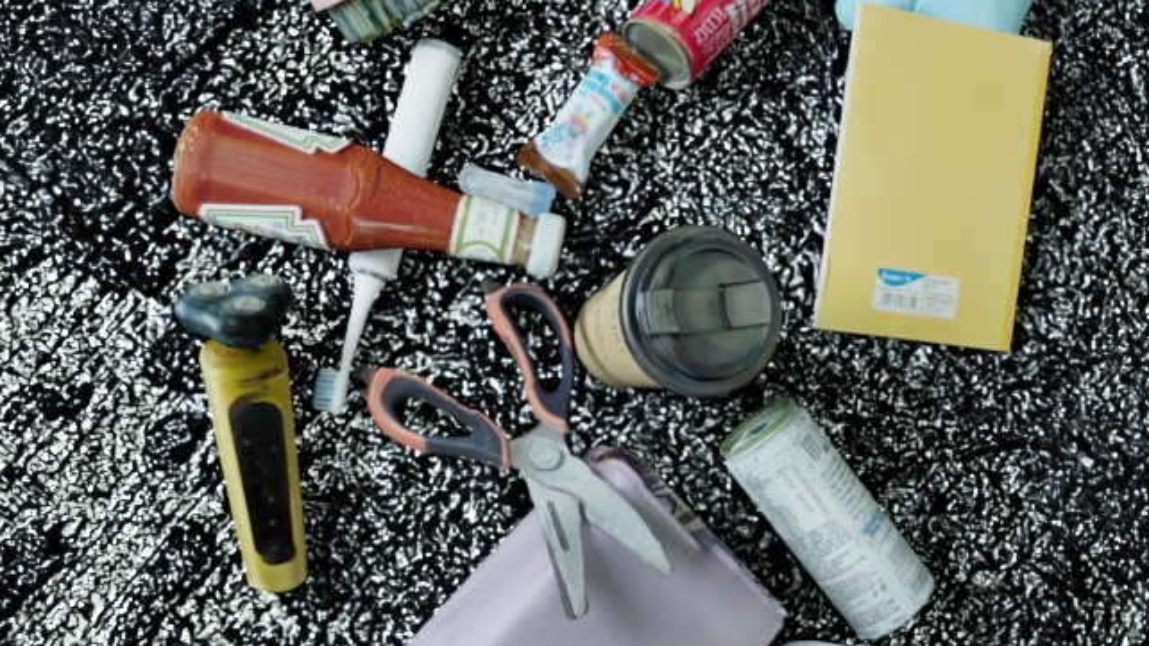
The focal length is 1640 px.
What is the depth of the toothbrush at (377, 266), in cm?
92.3
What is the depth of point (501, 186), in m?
0.942
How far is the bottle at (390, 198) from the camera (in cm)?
88.1
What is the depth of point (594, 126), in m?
0.965
